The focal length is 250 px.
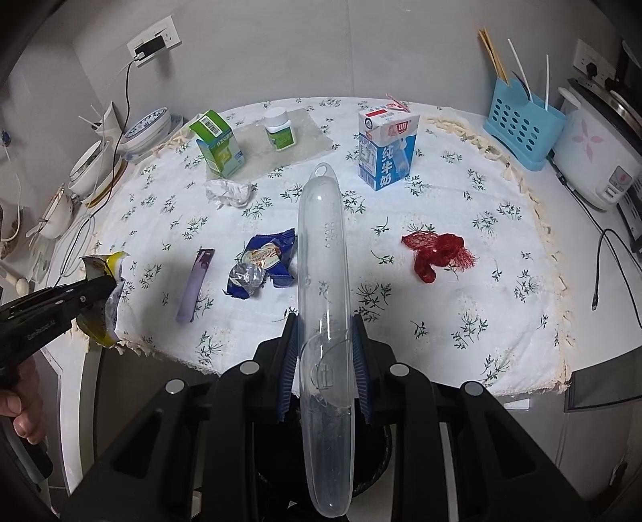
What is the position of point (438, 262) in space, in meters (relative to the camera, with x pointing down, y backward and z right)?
(0.000, -0.261, 0.126)

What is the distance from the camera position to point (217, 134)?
11.96 inches

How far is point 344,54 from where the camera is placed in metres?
0.375

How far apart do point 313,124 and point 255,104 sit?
209mm

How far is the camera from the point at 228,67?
405 mm

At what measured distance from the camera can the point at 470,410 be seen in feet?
0.171

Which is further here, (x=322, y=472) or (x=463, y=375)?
(x=463, y=375)

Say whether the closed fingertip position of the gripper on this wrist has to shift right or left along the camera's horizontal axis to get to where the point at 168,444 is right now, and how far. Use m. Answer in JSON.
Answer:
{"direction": "left", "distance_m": 0.040}

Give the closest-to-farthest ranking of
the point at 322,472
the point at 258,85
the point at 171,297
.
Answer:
the point at 322,472 → the point at 171,297 → the point at 258,85

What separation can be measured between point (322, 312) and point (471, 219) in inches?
10.72

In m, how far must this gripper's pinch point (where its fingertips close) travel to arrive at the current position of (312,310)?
0.018

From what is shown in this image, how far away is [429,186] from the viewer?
320 millimetres

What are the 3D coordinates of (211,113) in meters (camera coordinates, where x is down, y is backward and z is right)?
(-0.223, -0.295, -0.175)

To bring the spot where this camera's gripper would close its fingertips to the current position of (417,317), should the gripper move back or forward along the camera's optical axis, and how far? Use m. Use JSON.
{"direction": "forward", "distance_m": 0.110}

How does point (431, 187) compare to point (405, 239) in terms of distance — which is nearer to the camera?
point (405, 239)

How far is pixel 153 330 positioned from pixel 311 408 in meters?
0.271

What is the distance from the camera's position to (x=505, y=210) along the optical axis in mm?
292

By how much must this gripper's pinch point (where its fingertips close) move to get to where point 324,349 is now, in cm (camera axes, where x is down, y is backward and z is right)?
(0.5, 1.8, -0.3)

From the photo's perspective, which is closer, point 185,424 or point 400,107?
point 185,424

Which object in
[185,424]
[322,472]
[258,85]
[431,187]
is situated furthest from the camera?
[258,85]

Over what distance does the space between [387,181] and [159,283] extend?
1.157 feet

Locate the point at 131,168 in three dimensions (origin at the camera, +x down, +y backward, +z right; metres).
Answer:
(-0.254, -0.480, -0.537)

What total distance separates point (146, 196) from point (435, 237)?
521mm

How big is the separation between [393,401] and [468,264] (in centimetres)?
23.9

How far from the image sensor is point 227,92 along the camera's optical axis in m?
0.468

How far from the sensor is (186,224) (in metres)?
0.337

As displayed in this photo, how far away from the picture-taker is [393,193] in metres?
0.320
